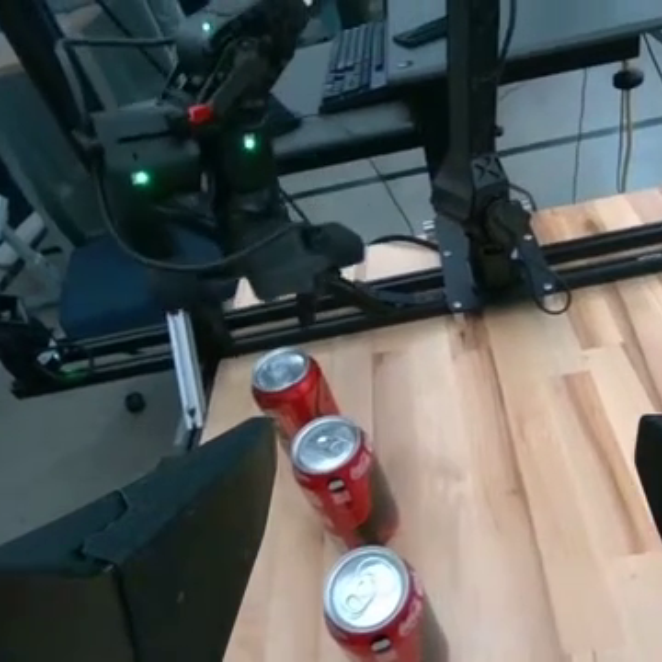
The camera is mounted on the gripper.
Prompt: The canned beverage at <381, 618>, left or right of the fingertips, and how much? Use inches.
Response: left 1.0

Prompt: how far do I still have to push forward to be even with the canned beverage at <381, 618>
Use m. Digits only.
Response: 0.175

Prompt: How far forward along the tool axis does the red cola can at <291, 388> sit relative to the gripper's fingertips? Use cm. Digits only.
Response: 37.3

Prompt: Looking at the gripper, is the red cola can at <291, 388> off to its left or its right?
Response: left

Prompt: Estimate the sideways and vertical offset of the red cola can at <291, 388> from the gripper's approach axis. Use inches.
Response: left 4.4, then down 6.7

